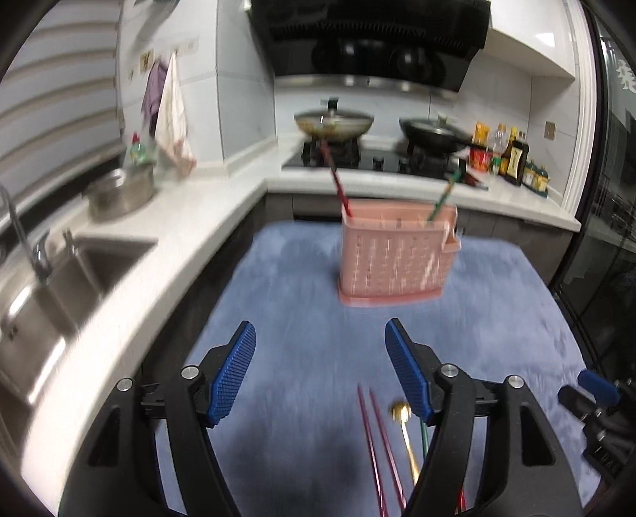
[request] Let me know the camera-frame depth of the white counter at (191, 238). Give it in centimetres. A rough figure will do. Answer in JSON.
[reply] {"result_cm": 43}
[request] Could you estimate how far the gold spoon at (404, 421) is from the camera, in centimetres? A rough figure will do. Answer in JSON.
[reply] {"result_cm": 23}
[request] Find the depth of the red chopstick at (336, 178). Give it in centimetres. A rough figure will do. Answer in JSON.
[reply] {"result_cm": 32}
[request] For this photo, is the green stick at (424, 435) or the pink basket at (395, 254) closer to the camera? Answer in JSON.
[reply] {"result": "green stick"}
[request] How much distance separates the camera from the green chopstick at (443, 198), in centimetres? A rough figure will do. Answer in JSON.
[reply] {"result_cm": 31}
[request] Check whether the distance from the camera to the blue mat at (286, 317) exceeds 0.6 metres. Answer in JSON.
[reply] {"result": false}
